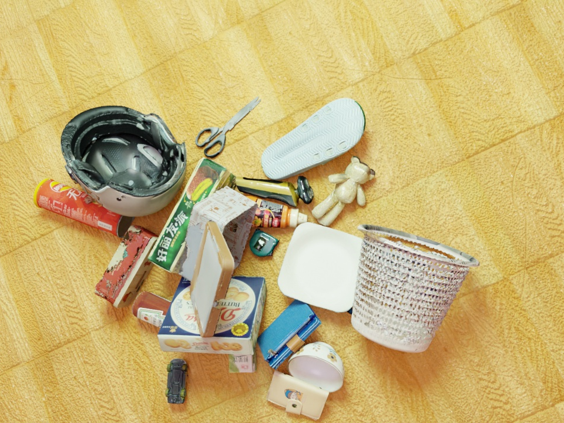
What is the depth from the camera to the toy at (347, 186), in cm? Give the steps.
Edge pixels: (313, 217), (373, 170)
Physical size parallel to the image plane: about 15.7 cm
Size in pixels = sqrt((373 - 313)^2 + (217 - 170)^2) = 76 px
Focal length: about 540 px
Distance from the camera = focal length * physical size / size in pixels = 540 * 15.7 / 76 = 111.6 cm
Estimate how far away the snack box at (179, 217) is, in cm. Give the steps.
Edge pixels: (221, 165), (163, 269)
Physical size parallel to the image plane: about 24.9 cm
Size in pixels = sqrt((221 - 163)^2 + (269 - 165)^2) = 119 px
Distance from the camera = focal length * physical size / size in pixels = 540 * 24.9 / 119 = 113.0 cm
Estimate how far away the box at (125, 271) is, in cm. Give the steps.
Edge pixels: (149, 231), (108, 301)
Physical size parallel to the image plane: about 17.5 cm
Size in pixels = sqrt((149 - 108)^2 + (301 - 231)^2) = 81 px
Distance from the camera = focal length * physical size / size in pixels = 540 * 17.5 / 81 = 116.7 cm
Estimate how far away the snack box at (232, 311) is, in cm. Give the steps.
Edge pixels: (165, 315), (263, 315)
Physical size parallel to the image plane: about 19.4 cm
Size in pixels = 263 - 165 = 98 px
Distance from the camera = focal length * physical size / size in pixels = 540 * 19.4 / 98 = 106.9 cm
